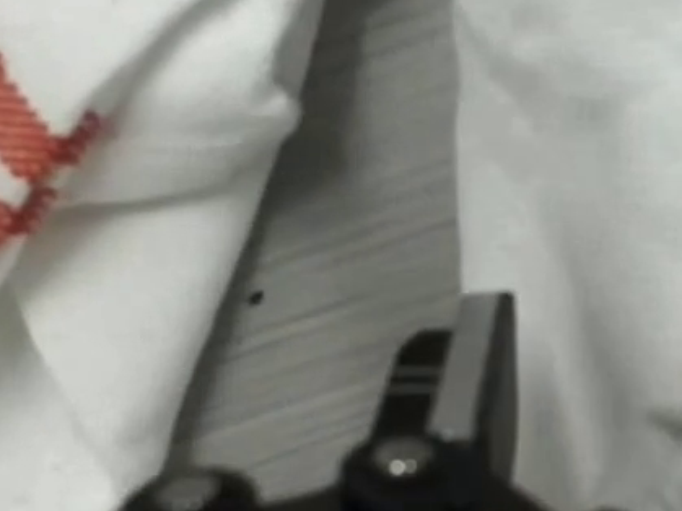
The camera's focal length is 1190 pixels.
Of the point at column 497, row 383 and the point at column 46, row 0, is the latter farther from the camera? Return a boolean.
True
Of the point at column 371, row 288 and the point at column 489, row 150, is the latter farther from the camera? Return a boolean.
False
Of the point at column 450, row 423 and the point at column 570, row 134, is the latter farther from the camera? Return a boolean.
True
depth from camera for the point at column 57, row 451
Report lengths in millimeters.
214 mm from the camera.
